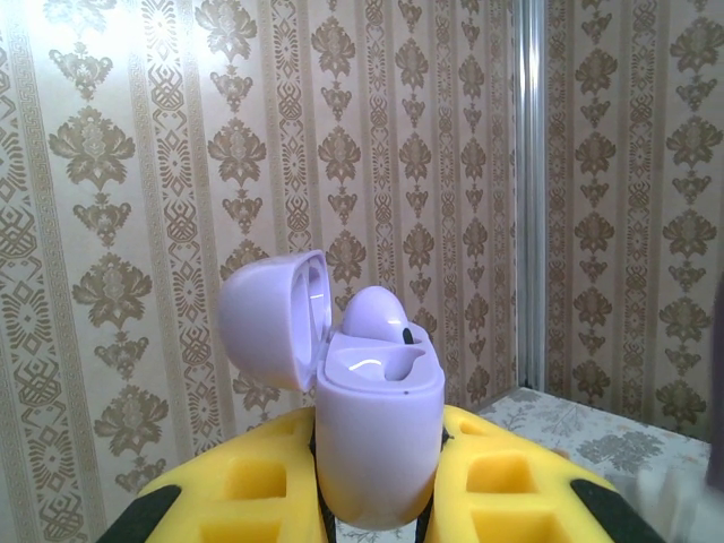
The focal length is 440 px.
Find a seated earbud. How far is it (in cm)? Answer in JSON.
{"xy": [376, 316], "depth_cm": 8.6}
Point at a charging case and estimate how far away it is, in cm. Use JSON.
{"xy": [380, 387], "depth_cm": 6.2}
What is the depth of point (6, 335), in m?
0.380
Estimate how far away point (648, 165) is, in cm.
69.3
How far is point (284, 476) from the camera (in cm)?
6.8
